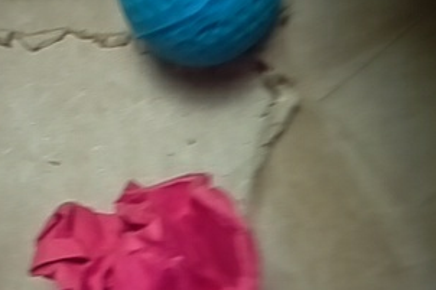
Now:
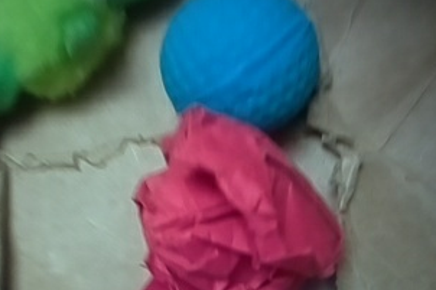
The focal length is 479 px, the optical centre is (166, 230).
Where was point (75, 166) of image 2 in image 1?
[8, 45]
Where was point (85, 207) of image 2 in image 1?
[8, 87]
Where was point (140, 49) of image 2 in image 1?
out of view
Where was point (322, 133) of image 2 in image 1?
[266, 68]
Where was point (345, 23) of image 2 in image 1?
out of view
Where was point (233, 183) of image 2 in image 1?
moved
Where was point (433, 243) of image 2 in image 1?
[348, 204]
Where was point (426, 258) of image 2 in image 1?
[338, 218]
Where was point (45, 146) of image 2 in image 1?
out of view
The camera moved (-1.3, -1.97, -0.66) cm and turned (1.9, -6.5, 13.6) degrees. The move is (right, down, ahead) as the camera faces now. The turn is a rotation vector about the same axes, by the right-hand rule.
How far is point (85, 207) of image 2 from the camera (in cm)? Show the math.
In image 1: (8, 87)
Lens distortion: small
Corrected for the turn = (8, 87) rotated by (-1.9, 6.5, -13.6) degrees = (41, 141)
Shift in y = 141 − 207 = -66 px
Pixels from centre = 141 − 230 = -89 px
Depth = (focal length × move down − pixels from centre × move ahead) ÷ shift = (479 × (-1.97) − (-89) × (-0.66)) ÷ (-66) = (-943.63 − 58.74) ÷ (-66) = -1002.37 ÷ (-66) = 15.2 cm
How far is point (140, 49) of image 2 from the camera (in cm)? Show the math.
In image 1: out of view, so can't triangulate
Depth by eye ≈ 15.1 cm
